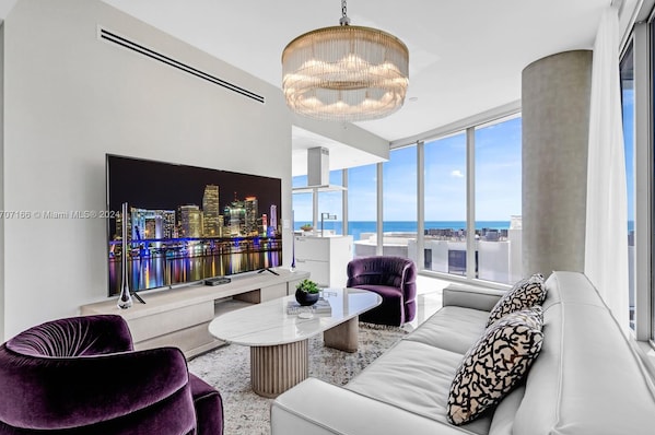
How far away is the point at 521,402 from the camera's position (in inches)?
37.2

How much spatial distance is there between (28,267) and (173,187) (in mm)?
1079

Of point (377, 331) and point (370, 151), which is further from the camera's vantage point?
point (370, 151)

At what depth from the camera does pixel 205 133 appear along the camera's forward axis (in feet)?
10.9

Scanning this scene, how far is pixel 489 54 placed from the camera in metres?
3.28

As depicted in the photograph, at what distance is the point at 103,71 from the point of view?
2597mm

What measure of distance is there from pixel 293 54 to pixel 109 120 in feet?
5.28

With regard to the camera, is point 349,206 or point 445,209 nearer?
point 445,209

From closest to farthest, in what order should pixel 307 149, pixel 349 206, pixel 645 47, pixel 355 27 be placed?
pixel 355 27 < pixel 645 47 < pixel 307 149 < pixel 349 206

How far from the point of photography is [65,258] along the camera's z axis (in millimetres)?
2393

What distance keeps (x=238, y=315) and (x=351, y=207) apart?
542 centimetres

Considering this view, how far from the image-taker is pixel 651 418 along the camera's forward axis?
634mm

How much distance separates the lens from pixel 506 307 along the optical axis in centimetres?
185

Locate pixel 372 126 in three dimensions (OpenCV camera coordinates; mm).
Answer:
(773, -1569, 5788)

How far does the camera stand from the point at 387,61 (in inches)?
79.5

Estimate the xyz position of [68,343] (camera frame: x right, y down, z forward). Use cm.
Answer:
(-110, 54, 145)

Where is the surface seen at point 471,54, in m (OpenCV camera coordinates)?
(1.41, -1.60, 3.28)

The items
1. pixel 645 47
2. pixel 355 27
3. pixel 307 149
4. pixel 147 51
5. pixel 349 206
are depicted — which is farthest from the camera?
pixel 349 206

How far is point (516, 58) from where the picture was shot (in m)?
3.37

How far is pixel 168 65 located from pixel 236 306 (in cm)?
231

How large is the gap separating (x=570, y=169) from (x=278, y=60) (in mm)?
3080

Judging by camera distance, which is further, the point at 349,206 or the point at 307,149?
the point at 349,206

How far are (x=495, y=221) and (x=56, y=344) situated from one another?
5.33m
